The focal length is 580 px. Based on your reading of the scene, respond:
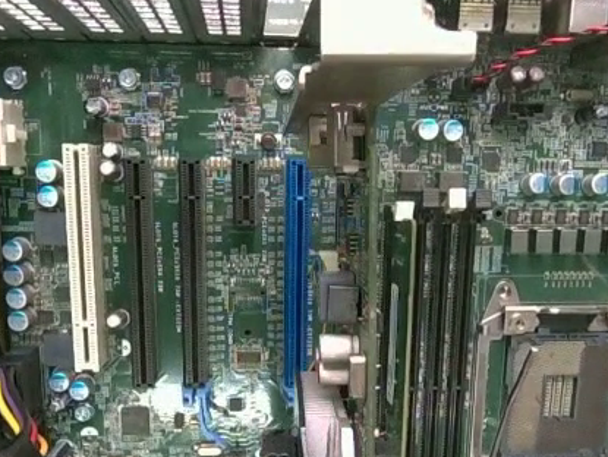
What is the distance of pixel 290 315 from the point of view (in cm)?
22.9

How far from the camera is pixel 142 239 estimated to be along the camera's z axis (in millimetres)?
221

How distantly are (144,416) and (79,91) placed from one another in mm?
131

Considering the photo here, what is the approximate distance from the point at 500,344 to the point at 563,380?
34mm

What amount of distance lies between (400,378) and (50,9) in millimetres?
185

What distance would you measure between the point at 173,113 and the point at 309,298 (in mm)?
89

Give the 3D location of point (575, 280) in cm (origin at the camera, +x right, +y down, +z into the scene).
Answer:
(11.4, 2.2, 24.4)

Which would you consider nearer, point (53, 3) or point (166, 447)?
point (53, 3)

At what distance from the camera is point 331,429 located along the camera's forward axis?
127 mm

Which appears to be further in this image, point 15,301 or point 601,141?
point 601,141

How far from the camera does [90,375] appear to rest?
0.745 ft

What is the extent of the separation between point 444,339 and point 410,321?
17mm

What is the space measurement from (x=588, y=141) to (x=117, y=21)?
0.18 meters

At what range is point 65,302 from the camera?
0.22 metres

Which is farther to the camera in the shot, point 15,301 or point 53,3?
point 15,301

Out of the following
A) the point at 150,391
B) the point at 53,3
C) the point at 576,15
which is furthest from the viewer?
the point at 150,391

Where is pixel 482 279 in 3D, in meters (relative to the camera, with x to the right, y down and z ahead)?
(0.074, 0.021, 0.240)

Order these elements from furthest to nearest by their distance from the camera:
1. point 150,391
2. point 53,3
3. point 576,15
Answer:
1. point 150,391
2. point 576,15
3. point 53,3

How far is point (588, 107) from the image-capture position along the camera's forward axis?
234 millimetres

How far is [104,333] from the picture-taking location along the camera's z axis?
0.22 metres

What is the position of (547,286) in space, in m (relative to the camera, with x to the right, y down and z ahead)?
(0.102, 0.025, 0.243)

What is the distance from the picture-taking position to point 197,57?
0.734ft

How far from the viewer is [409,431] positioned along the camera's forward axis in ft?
0.79
